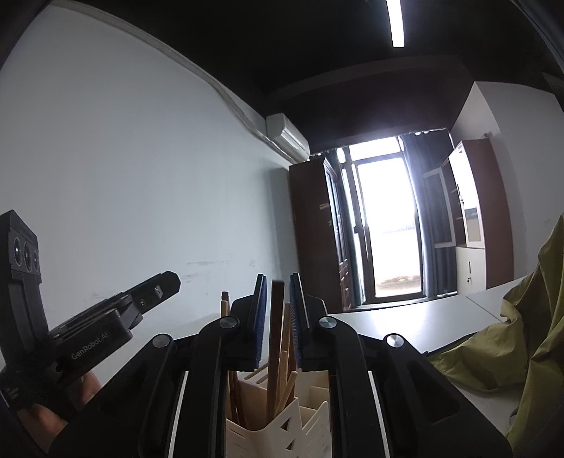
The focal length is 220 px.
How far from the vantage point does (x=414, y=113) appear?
229.6 cm

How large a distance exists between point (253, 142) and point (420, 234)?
255.6 centimetres

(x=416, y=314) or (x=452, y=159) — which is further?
(x=452, y=159)

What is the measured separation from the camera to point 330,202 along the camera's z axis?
223.9 centimetres

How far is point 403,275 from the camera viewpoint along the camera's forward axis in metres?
2.896

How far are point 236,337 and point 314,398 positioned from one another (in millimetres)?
244

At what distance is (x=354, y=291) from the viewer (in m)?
2.950

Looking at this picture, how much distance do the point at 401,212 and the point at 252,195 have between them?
2361mm

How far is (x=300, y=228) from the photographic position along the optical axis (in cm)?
238.1

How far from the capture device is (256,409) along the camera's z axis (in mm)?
160

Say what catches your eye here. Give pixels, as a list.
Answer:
- dark brown chopstick [276, 338]
- olive-green cloth [521, 338]
- utensil holder [267, 433]

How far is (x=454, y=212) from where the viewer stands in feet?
6.911

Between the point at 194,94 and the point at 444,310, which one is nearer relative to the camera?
the point at 444,310

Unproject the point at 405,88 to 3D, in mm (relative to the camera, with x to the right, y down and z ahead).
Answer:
(1588, -1829, 1995)

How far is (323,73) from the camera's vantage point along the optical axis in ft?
6.409

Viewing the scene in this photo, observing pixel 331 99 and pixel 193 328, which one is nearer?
pixel 193 328

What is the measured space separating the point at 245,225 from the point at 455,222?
2536 millimetres

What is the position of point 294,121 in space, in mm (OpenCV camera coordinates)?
(179, -1514, 2725)
